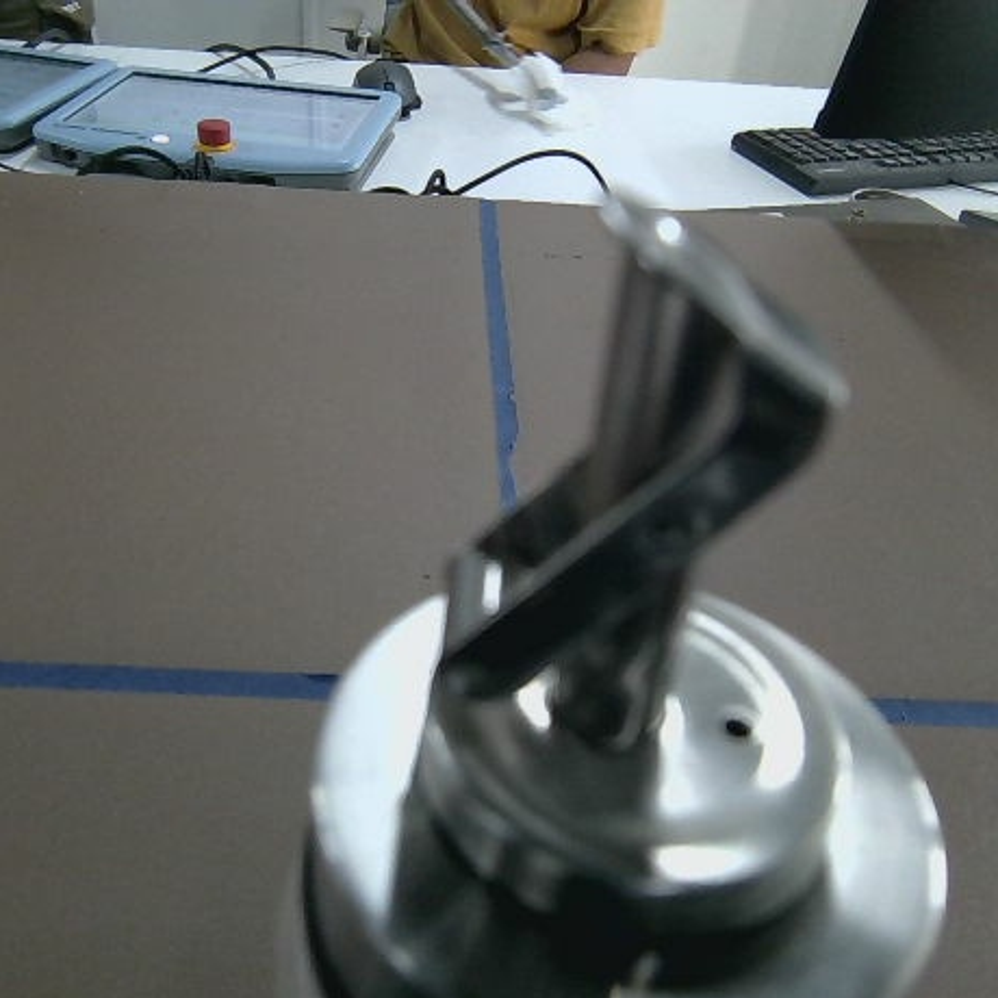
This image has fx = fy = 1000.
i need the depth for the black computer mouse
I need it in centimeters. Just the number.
108.1

